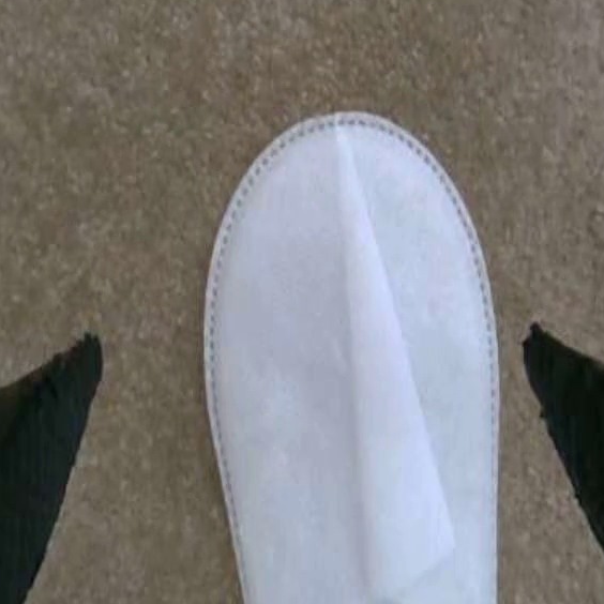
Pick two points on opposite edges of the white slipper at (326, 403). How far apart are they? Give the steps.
Physical span ~ 11.7 cm
Opposite edges: (208, 403), (498, 403)
Span in pixels = 498 - 208 = 290 px
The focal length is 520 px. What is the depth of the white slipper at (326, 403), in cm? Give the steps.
Distance from the camera = focal length * physical span / span in pixels = 520 * 11.7 / 290 = 21.0 cm
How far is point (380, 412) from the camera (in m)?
0.20
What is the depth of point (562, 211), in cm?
21.0
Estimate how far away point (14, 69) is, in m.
0.22
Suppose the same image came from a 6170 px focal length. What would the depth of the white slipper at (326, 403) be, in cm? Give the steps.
Distance from the camera = focal length * physical span / span in pixels = 6170 * 11.7 / 290 = 248.9 cm
